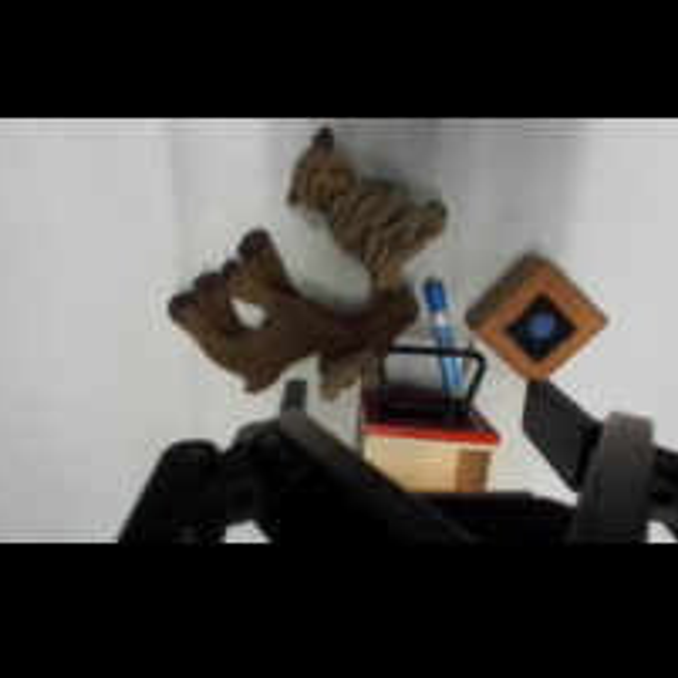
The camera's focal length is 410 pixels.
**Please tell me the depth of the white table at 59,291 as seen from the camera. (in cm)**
41.2 cm

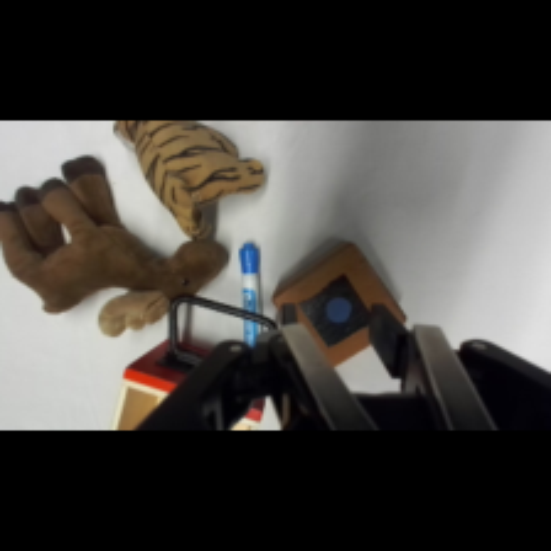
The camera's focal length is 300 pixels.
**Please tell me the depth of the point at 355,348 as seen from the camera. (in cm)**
26.0 cm

